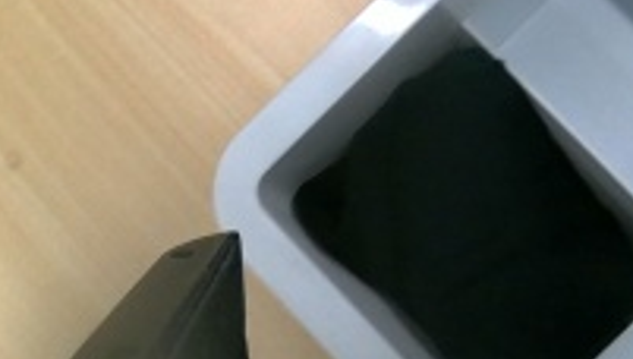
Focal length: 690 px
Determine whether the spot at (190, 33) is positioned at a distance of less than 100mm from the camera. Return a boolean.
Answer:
false
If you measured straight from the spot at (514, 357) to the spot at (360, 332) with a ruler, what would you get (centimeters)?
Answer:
They're about 4.1cm apart.
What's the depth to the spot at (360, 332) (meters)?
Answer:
Its depth is about 0.125m.
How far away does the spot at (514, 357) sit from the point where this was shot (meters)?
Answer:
Around 0.144m.
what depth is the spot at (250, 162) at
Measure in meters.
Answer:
Its depth is about 0.132m.
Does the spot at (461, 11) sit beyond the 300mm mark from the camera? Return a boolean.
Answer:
false
